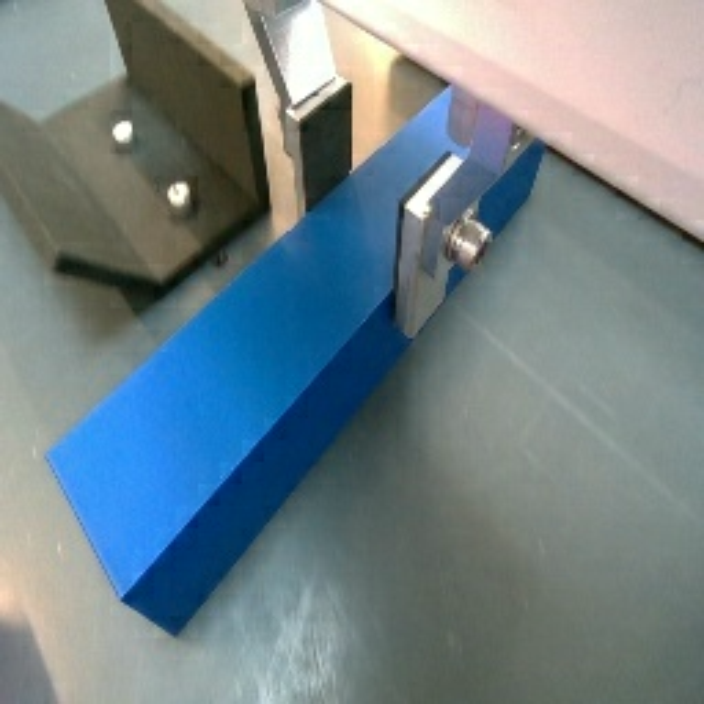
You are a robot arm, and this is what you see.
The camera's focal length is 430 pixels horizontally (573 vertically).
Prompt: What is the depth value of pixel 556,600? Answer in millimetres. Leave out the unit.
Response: 125

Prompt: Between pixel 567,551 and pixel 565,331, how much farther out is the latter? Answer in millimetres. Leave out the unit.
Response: 37

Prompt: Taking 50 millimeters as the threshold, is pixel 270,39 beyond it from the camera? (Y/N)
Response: Y

